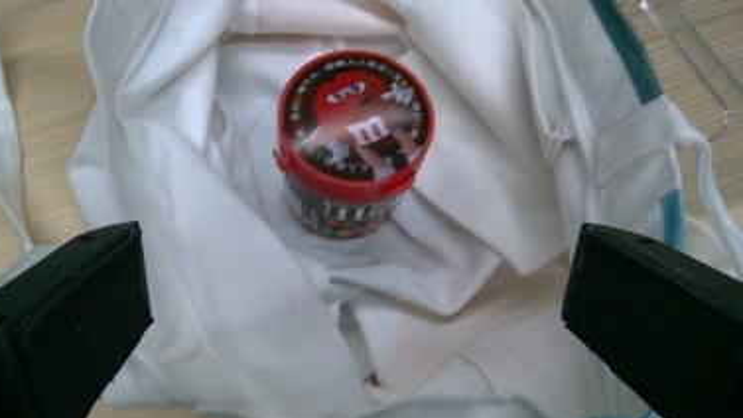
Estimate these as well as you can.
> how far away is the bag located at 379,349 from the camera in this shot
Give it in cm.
20.7
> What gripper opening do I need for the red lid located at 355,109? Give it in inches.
2.4
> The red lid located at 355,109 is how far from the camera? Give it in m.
0.172
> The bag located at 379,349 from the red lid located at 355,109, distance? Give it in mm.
113
